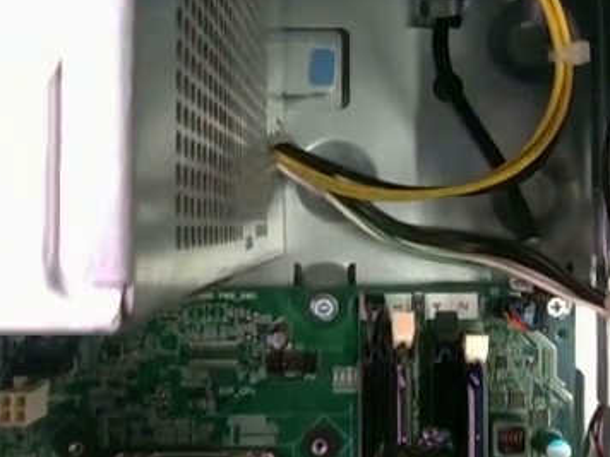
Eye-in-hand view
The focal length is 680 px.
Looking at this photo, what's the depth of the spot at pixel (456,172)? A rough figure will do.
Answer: 22 cm
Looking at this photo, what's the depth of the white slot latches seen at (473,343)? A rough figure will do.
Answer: 19 cm
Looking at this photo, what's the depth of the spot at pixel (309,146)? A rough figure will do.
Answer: 22 cm
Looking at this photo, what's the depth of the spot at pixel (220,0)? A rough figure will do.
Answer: 12 cm
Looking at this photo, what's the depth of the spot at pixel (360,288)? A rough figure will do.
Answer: 21 cm
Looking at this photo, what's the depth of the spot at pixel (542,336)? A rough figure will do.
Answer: 21 cm
